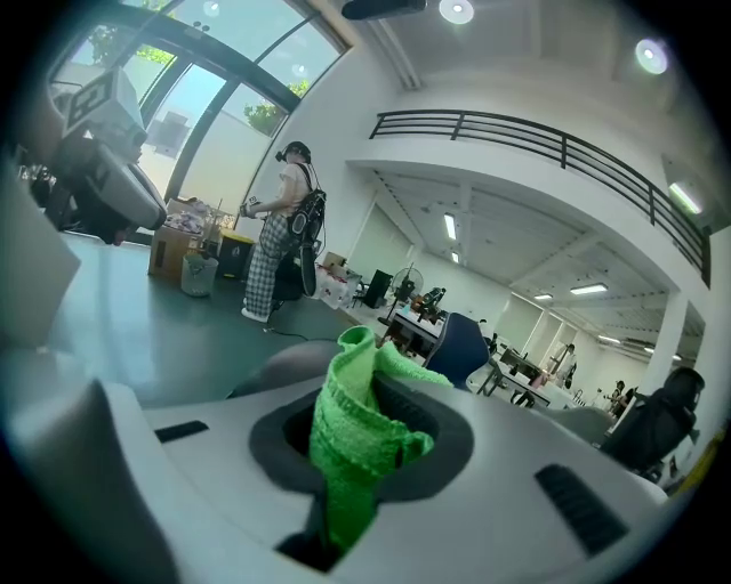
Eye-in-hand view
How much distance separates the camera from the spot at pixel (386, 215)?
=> 4.32m.
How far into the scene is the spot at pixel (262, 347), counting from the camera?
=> 1.15m.
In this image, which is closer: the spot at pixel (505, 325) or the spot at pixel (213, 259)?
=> The spot at pixel (213, 259).
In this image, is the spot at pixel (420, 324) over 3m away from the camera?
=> No.
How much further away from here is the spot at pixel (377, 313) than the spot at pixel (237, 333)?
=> 3.31m.
